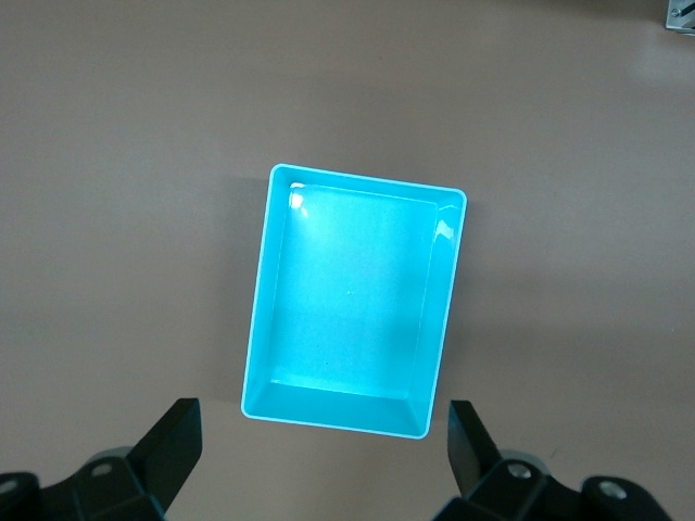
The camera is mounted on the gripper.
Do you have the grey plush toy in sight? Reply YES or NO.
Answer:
NO.
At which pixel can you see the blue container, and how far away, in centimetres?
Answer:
(349, 305), 62.6 cm
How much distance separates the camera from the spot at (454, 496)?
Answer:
65.7 cm.
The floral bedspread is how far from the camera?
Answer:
No floral bedspread in this image.
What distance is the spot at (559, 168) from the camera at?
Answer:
62.0 cm.
